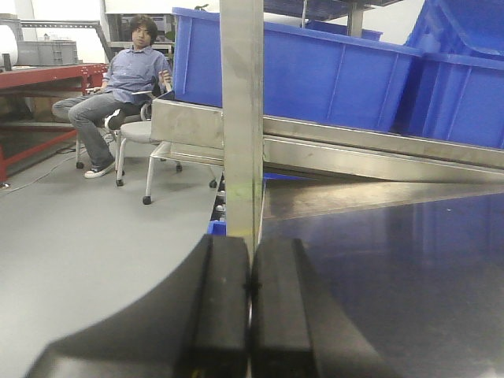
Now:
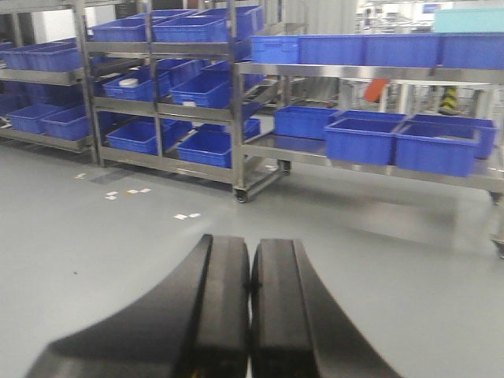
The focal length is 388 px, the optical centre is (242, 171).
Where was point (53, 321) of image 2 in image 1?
[106, 297]
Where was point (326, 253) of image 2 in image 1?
hidden
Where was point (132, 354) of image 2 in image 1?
on the gripper
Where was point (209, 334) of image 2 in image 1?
on the gripper
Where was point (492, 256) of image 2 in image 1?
out of view
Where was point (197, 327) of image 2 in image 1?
on the gripper
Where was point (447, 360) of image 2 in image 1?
out of view
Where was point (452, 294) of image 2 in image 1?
out of view
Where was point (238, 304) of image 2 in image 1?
on the gripper
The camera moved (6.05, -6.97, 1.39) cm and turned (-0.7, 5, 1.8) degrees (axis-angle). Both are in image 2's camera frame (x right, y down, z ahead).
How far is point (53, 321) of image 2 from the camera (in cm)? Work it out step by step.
In image 1: (106, 297)
Lens distortion: small
Corrected for the turn = (106, 297) rotated by (0.7, -5, -1.8) degrees = (71, 301)
Disparity in y = 301 - 321 = -20 px
Pixels from centre = 301 - 171 = 130 px
Depth = (focal length · move down - pixels from centre · move ahead) / disparity = (388 · (-6.97) - 130 · 1.39) / (-20) = (-2704.36 - 180.7) / (-20) = -2885.06 / (-20) = 144.3 cm
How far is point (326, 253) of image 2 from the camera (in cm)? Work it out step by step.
In image 1: hidden, so can't triangulate
Depth ≈ 197.4 cm
